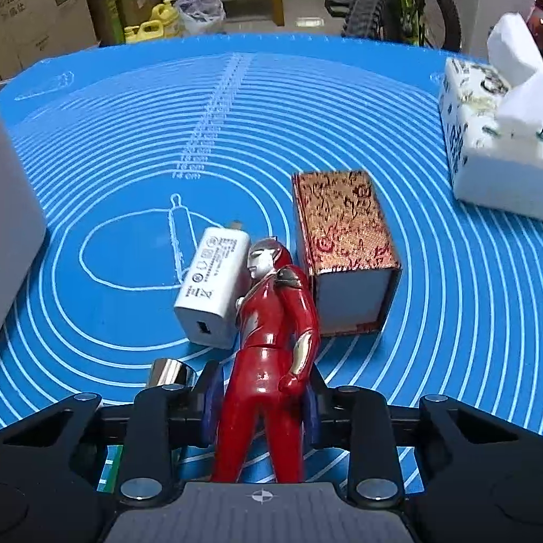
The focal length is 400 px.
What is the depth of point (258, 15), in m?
1.644
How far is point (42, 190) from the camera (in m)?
0.275
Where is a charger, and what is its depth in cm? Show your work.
Pixel: (218, 278)
Endpoints: (198, 344), (229, 228)
Size in the image = sqrt((229 - 198)**2 + (344 - 228)**2) = 120 px
Actual size ~ 5.6 cm
Distance from the camera = focal length * actual size / size in the image = 400 * 5.6 / 120 = 18.7 cm
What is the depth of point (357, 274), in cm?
14.8
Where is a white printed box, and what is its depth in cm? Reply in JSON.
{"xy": [539, 176], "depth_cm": 19.5}
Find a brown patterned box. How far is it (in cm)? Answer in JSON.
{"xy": [346, 251], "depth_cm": 15.2}
